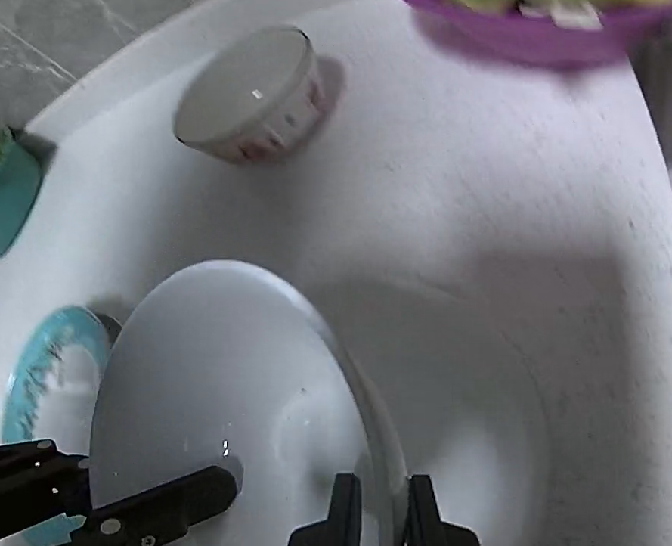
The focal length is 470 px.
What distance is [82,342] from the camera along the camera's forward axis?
1.039 feet

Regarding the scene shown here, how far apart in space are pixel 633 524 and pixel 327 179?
0.856 ft

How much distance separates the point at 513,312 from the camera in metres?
0.211

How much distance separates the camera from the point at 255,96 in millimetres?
286

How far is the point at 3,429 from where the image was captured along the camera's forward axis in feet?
1.104

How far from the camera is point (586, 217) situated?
8.42 inches

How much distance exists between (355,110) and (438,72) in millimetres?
64

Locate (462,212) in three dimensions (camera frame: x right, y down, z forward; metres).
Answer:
(0.068, -0.035, 0.246)

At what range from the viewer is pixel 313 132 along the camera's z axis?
323 mm

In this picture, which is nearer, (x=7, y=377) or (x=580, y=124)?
(x=580, y=124)

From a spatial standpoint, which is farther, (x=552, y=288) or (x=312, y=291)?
(x=312, y=291)

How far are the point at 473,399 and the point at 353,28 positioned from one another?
32.2 cm

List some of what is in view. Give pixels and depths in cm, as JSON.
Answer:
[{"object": "small white bowl", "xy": [249, 97], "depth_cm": 28.9}, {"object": "teal-rimmed plate", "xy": [52, 369], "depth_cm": 33.3}]

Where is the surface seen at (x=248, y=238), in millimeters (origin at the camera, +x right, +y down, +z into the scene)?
(-59, -24, 308)

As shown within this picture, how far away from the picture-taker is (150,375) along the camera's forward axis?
16.0 centimetres

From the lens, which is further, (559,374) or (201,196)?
(201,196)

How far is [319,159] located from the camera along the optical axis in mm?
309

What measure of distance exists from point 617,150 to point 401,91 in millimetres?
149
